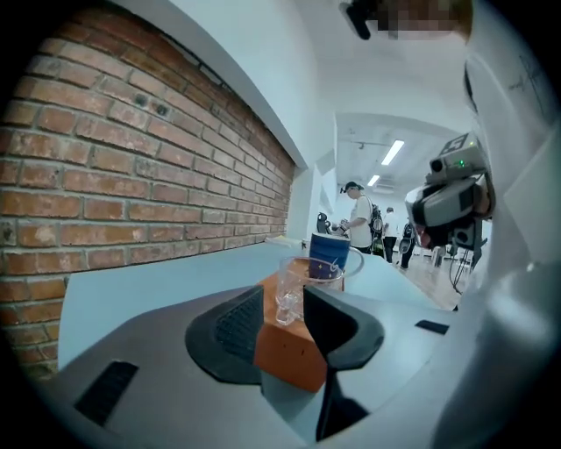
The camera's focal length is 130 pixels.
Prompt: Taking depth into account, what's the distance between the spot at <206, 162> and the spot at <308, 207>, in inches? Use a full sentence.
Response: Taking depth into account, the spot at <206, 162> and the spot at <308, 207> are 34 inches apart.

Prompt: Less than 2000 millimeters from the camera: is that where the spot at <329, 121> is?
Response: yes

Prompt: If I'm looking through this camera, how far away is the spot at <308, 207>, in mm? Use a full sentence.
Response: The depth of the spot at <308, 207> is 1120 millimeters.

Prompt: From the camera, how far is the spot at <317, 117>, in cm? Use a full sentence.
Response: The spot at <317, 117> has a depth from the camera of 108 centimeters.

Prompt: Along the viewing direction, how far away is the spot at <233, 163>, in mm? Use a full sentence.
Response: The spot at <233, 163> lies at roughly 525 millimeters from the camera.

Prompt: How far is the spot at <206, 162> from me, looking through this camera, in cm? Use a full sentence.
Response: From the lens, the spot at <206, 162> is about 41 centimeters away.

